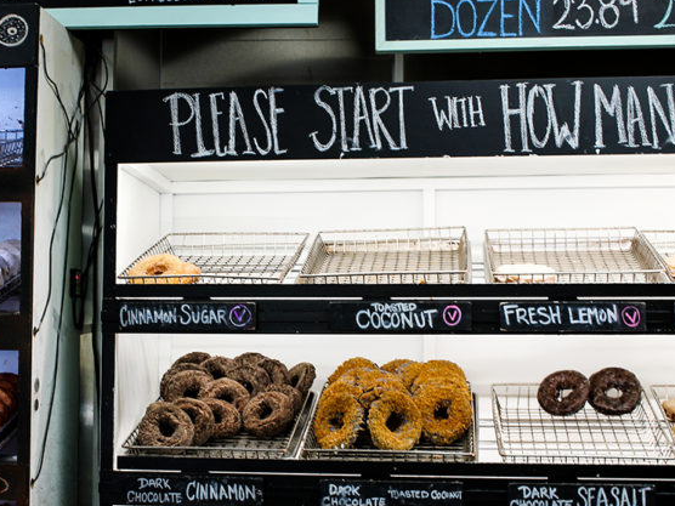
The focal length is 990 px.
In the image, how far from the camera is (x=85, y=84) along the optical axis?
3.49 m

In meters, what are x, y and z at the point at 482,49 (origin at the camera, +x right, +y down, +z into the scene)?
(0.48, -0.69, 3.44)

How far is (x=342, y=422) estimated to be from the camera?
3.07m

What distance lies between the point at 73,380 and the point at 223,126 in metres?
1.04

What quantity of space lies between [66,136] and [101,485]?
118 centimetres

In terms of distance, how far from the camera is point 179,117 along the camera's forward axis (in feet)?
10.2

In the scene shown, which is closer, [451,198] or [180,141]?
[180,141]

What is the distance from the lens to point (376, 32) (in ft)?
11.4

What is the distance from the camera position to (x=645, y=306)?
9.59 feet

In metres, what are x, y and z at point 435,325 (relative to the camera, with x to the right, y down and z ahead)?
(0.28, 0.21, 2.95)

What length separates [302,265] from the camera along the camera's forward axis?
132 inches

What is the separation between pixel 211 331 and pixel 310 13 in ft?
3.88

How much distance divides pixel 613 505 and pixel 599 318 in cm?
53

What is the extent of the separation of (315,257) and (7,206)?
116 centimetres

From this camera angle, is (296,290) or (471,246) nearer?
(296,290)

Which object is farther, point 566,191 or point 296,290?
point 566,191

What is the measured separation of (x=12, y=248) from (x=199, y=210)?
0.73 metres

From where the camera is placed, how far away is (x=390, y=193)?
368cm

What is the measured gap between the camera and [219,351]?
367 centimetres

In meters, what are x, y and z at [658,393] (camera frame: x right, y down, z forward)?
(1.10, 0.49, 3.53)

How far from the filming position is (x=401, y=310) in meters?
2.96
